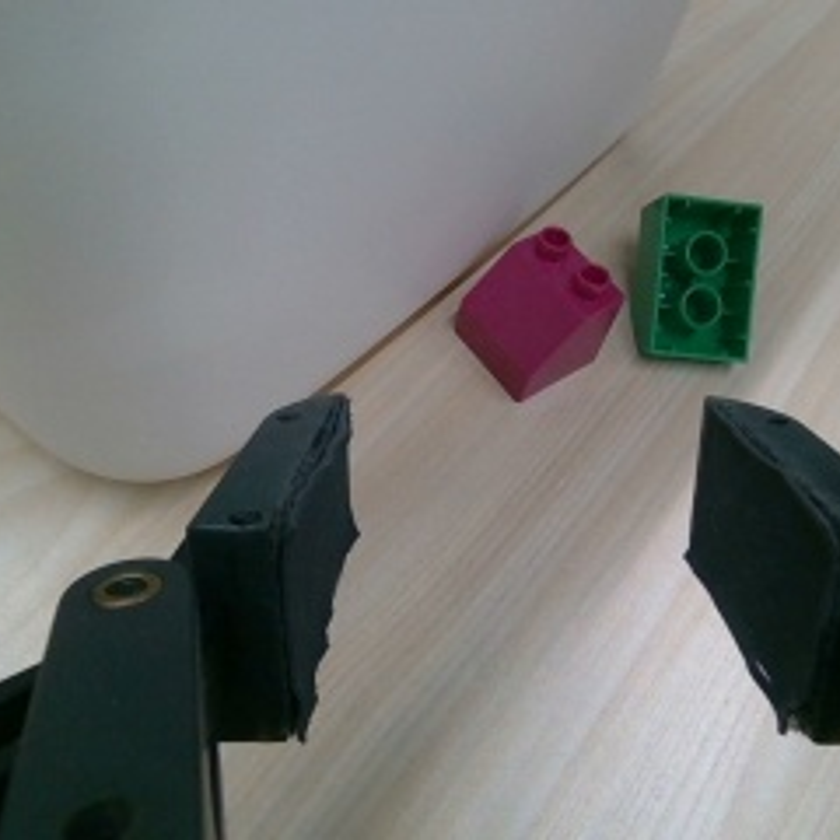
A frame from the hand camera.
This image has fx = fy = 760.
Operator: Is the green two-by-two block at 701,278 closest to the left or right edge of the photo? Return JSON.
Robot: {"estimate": "right"}
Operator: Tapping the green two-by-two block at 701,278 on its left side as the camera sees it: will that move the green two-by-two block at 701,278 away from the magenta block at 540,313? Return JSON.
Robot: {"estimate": "yes"}
